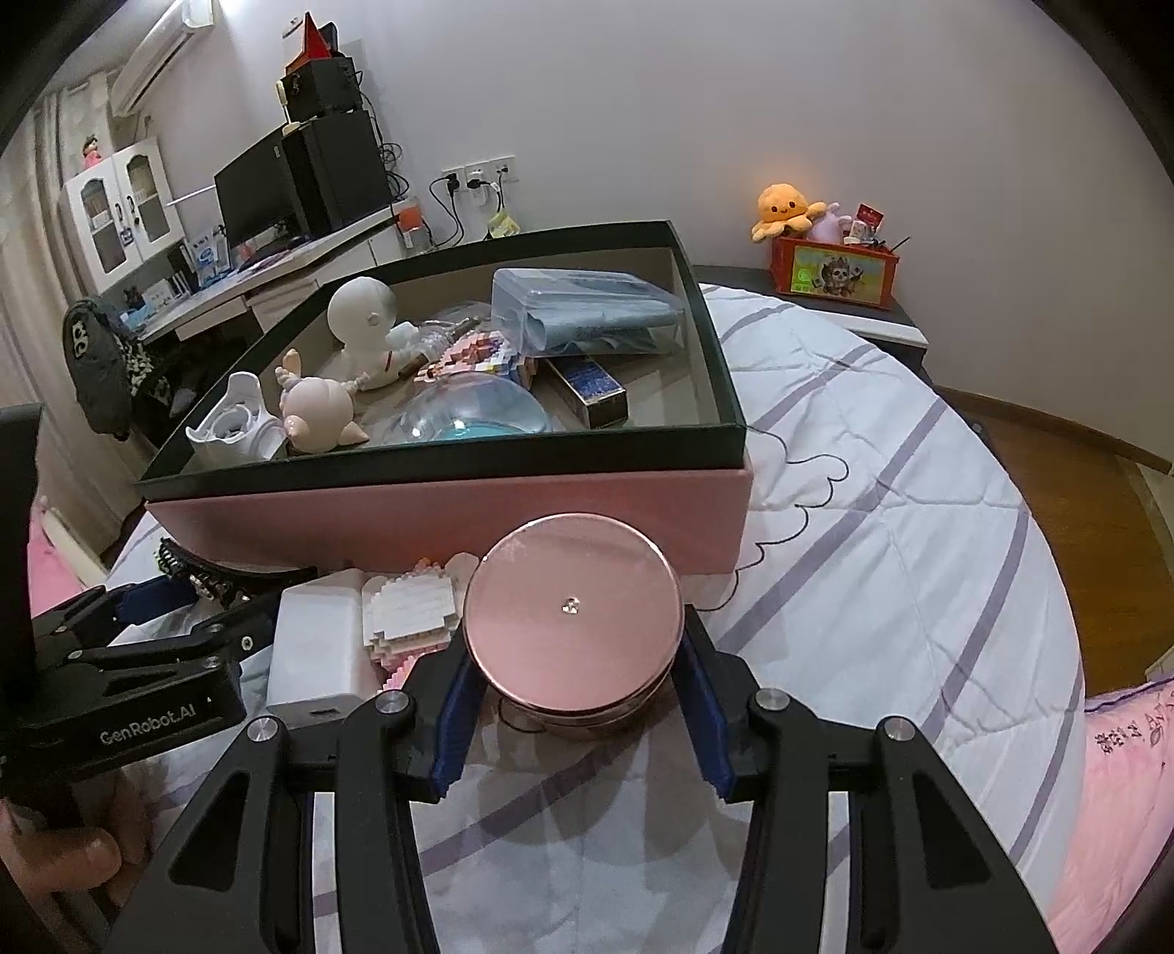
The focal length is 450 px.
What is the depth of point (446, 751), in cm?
6.8
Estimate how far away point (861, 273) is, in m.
0.863
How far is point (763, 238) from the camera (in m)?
0.923
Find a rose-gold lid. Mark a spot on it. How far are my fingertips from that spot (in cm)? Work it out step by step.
Where the fingertips would meet: pixel (580, 628), depth ≈ 12.9 cm
Rose-gold lid: pixel (572, 604), depth ≈ 9.1 cm
Ahead = object depth - fingertip depth = 9.1 - 12.9 = -3.8 cm
Right of the fingertips ≈ -0.2 cm
Down from the fingertips ≈ -1.6 cm
Distance = √(ahead² + right² + down²) = √((-3.8)² + (-0.2)² + (-1.6)²) = 4.1 cm
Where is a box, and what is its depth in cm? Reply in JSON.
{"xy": [845, 273], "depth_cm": 88.1}
